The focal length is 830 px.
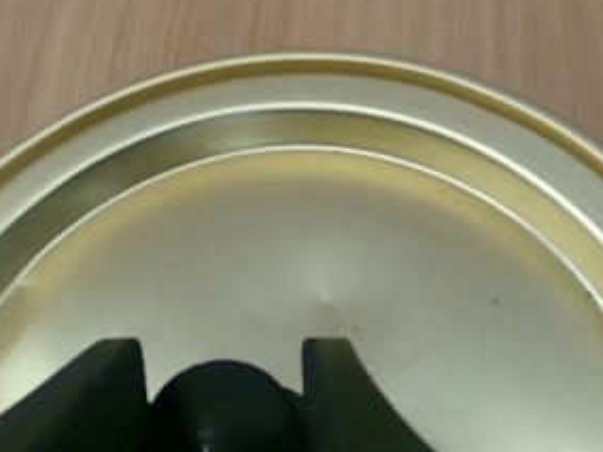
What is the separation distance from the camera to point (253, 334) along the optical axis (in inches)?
5.62

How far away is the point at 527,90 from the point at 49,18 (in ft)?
0.483

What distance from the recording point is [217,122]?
5.76 inches

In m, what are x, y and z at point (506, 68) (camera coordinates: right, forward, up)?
(0.057, 0.225, 0.044)

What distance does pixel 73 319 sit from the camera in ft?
0.482

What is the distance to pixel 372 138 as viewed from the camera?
14.6cm

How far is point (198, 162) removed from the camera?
0.493ft

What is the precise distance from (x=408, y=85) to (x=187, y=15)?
4.91 inches

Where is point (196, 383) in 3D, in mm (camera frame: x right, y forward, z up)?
(-15, 118, -22)

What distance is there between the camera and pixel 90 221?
0.150 meters

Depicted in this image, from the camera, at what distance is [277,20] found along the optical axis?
9.55 inches

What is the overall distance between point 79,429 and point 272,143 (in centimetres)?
6.8

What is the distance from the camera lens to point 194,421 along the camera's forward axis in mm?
115

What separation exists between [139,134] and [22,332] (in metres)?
0.040

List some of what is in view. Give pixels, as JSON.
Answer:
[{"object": "lid", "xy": [470, 302]}]
